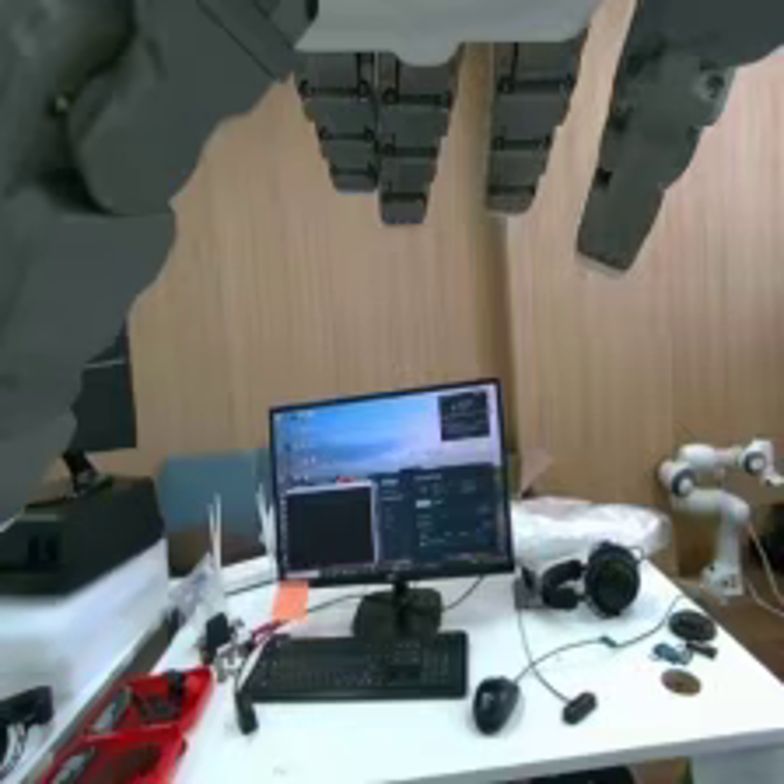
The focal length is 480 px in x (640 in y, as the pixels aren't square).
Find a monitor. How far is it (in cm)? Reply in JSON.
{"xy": [397, 488], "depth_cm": 108.1}
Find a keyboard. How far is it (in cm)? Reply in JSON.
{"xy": [288, 666], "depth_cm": 97.0}
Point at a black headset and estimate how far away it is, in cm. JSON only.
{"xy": [610, 572], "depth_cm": 100.8}
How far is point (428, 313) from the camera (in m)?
2.79
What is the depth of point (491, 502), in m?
1.05
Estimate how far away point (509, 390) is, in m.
2.66
